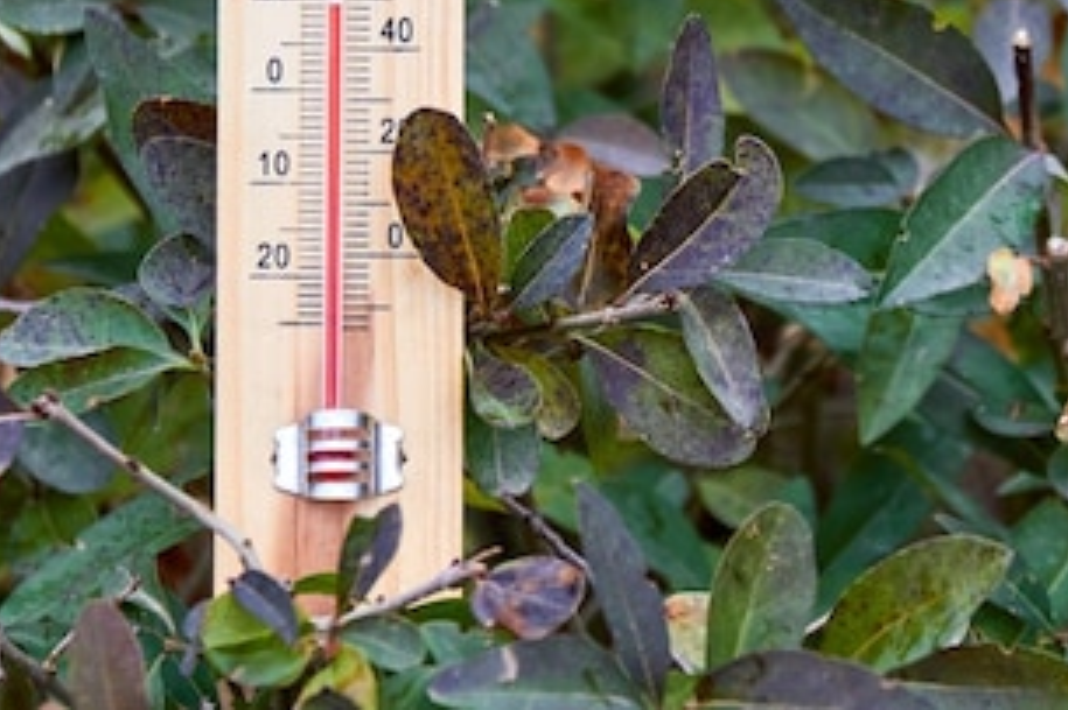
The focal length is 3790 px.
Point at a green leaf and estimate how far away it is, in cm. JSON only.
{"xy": [891, 54], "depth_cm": 66.6}
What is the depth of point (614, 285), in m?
0.62
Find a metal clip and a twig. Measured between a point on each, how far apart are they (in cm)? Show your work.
Metal clip: at (337, 456), depth ≈ 59.5 cm
Twig: at (148, 480), depth ≈ 58.4 cm
Offset across the image ≈ 2.8 cm
Depth offset = 59.5 - 58.4 = 1.1 cm
Straight-line distance = √(offset across the image² + depth offset²) = √(2.8² + 1.1²) = 3.0 cm
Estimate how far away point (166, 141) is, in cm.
61.0
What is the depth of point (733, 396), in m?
0.60
